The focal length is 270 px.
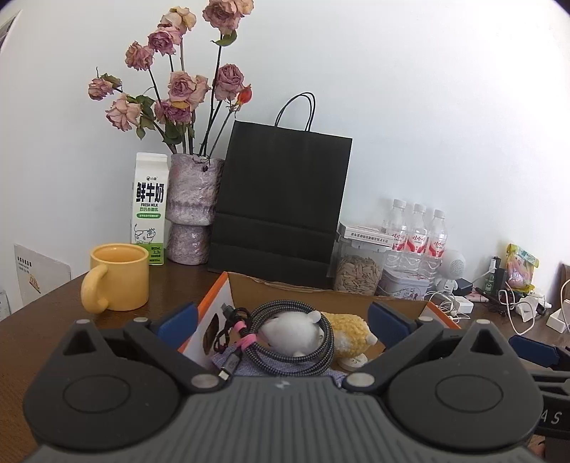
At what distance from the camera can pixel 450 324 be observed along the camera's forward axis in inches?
11.89

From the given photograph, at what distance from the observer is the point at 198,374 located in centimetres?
6.1

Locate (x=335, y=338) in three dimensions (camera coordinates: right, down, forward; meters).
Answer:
(0.057, 0.111, 0.276)

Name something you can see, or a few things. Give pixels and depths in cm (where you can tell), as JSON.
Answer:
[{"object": "coiled cable", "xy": [306, 351]}, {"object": "cardboard box", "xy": [321, 297], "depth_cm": 38.0}]

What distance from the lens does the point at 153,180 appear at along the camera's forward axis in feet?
1.573

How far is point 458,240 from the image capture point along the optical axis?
0.651 meters

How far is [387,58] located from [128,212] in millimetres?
836

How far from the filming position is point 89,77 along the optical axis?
577 mm

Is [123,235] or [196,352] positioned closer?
[196,352]

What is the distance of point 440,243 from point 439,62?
0.534 meters

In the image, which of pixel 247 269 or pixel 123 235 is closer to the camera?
pixel 247 269

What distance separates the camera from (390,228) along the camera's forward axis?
61.6 centimetres

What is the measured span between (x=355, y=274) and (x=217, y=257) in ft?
0.976

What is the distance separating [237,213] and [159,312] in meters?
0.265

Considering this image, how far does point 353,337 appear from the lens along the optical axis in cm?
27.4

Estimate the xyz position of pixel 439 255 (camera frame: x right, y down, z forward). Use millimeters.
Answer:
(404, 45, 607)

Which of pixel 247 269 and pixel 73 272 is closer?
pixel 247 269

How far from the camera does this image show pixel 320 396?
0.175ft
